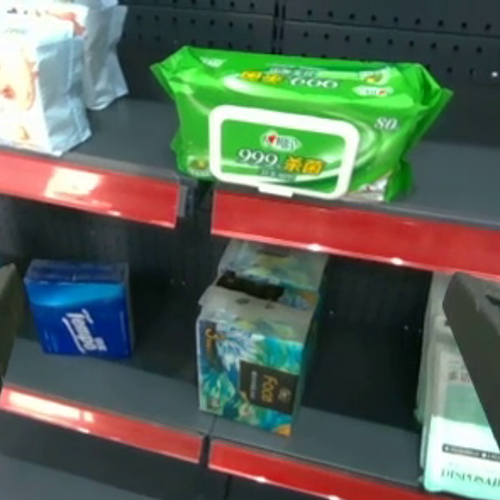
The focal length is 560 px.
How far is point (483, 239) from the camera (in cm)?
44.6
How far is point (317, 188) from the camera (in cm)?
45.7
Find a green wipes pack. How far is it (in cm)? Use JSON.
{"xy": [304, 126], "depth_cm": 41.8}
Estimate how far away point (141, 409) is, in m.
0.794
